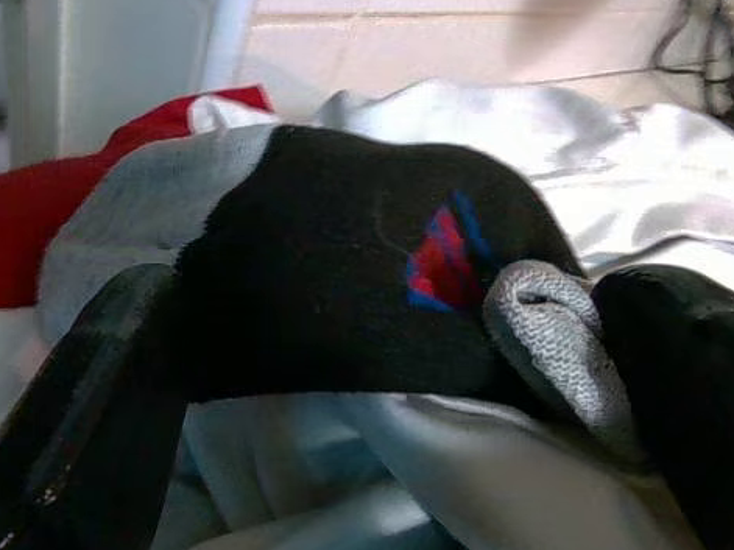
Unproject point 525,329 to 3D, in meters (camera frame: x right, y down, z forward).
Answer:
(0.021, 0.007, 0.085)

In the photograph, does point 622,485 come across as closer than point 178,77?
Yes

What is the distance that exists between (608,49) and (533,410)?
385 mm

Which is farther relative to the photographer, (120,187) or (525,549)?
(120,187)

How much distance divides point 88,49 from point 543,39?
0.251 metres

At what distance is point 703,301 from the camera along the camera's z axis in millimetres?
79

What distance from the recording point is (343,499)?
9.2 cm

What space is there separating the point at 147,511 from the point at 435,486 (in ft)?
0.118

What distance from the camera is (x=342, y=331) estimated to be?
8.6 cm

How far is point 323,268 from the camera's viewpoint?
0.090 m

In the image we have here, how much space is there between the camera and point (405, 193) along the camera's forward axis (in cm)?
9.9

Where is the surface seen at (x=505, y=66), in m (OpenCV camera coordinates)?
(0.079, -0.120, 0.358)

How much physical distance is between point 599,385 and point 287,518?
0.160ft

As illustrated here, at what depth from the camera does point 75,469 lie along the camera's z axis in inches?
2.39

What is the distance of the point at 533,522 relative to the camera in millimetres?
77

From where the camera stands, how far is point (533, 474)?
80 mm

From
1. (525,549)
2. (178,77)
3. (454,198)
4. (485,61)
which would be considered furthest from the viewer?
(485,61)

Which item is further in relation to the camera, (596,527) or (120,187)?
(120,187)

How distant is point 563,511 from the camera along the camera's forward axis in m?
0.078

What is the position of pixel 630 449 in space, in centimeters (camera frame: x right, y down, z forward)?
(3.5, 2.3, 8.4)

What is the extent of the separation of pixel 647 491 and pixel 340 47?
22.8cm

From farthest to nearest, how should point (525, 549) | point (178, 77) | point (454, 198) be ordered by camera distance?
point (178, 77)
point (454, 198)
point (525, 549)

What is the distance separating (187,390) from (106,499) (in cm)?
2.5
